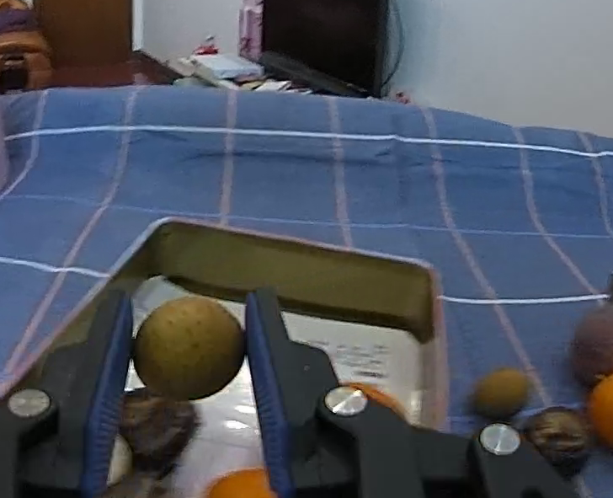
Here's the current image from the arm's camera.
From the camera's point of view, which is nearer: the blue checked cloth at 287,172 or the metal tray at 430,315?

In the comparison between the blue checked cloth at 287,172 and the metal tray at 430,315, the closer to the camera is the metal tray.

From the camera's point of view, which is nearer: the dark wrinkled fruit at 157,429 or the round green-brown fruit at 190,349?

In the comparison between the dark wrinkled fruit at 157,429 and the round green-brown fruit at 190,349, the closer to the camera is the round green-brown fruit.

From the camera's point of view, which is nearer: the point at 170,152 or the point at 256,54?

In the comparison between the point at 170,152 and the point at 256,54, the closer to the camera is the point at 170,152.

From the camera's point of view, which is nearer: the point at 302,452 or the point at 402,7?

In the comparison between the point at 302,452 and the point at 402,7, the closer to the camera is the point at 302,452.

From the camera's point of view, which is nearer: the point at 533,30 or the point at 178,434?

In the comparison between the point at 533,30 and the point at 178,434, the closer to the camera is the point at 178,434.

